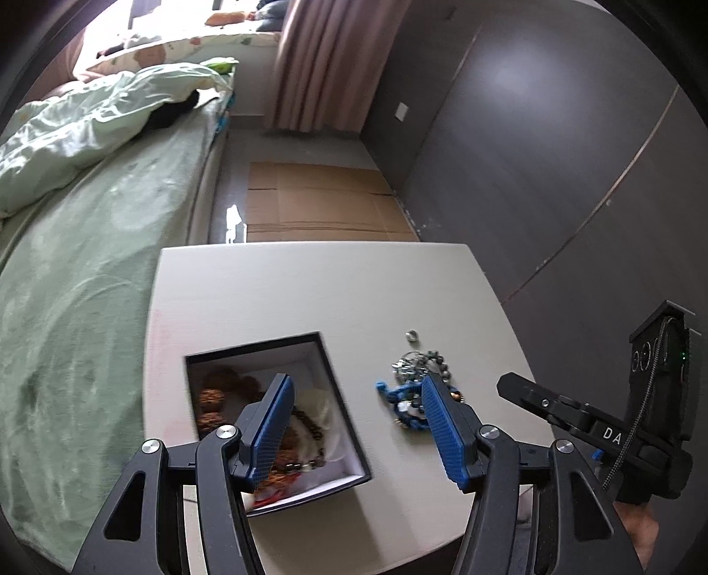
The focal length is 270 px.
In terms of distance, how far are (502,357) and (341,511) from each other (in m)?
0.26

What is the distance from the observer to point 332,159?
129.8 cm

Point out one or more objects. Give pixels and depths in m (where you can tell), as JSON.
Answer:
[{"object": "small ring", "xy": [413, 336]}, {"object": "dark panelled wall", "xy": [553, 177], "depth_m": 0.501}, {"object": "dark bead bracelet", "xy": [310, 425]}, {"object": "brown bead bracelet", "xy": [217, 394]}, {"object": "black box", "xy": [255, 346], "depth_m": 0.183}, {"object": "bed", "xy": [67, 288]}]

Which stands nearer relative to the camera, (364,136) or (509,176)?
(509,176)

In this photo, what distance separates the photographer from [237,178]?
103.1cm

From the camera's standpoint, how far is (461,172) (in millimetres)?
818

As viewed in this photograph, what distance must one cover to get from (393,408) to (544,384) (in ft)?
1.98

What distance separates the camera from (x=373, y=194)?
3.939 ft

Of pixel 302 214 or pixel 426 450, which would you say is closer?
pixel 426 450

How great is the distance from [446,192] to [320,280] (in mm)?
818

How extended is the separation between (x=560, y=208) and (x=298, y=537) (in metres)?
0.79

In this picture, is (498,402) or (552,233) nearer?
(498,402)

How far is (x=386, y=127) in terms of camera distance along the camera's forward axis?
1.23 metres

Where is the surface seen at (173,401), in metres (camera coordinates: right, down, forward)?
(-0.156, 0.081, 0.185)

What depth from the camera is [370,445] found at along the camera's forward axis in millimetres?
218

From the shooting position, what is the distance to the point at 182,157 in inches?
15.02

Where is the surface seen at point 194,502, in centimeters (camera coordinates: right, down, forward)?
(-12.7, 15.4, 14.5)

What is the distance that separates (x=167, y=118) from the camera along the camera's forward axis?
404mm
